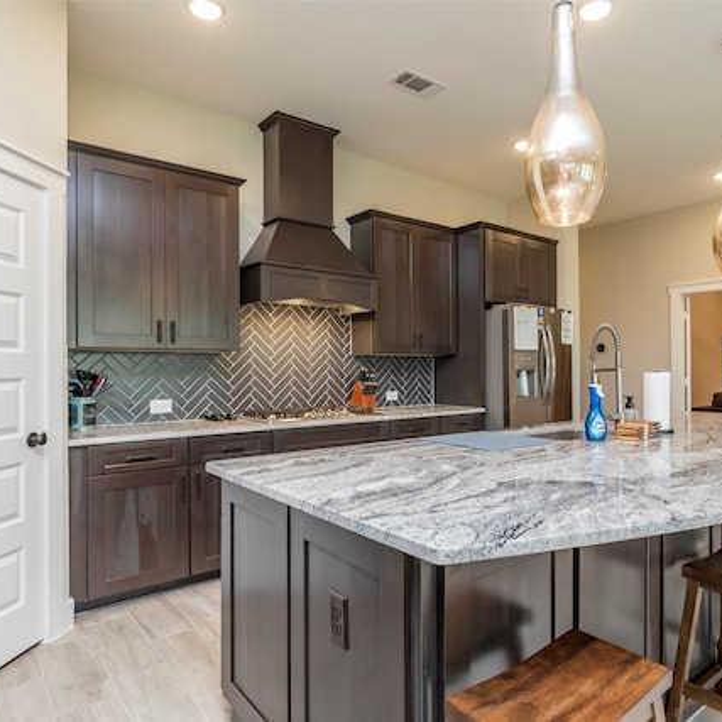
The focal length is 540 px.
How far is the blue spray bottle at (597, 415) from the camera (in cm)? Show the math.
Edge pixels: (595, 383), (595, 441)
Real span: about 26.1 cm
Apparent span = 441 - 383 = 58 px
Distance from the camera = focal length * real span / apparent span = 540 * 26.1 / 58 = 243.0 cm
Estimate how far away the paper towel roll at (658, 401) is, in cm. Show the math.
Edge pixels: (660, 370), (660, 431)
Real span: about 28.9 cm
Apparent span = 431 - 370 = 61 px
Distance from the camera = focal length * real span / apparent span = 540 * 28.9 / 61 = 255.8 cm
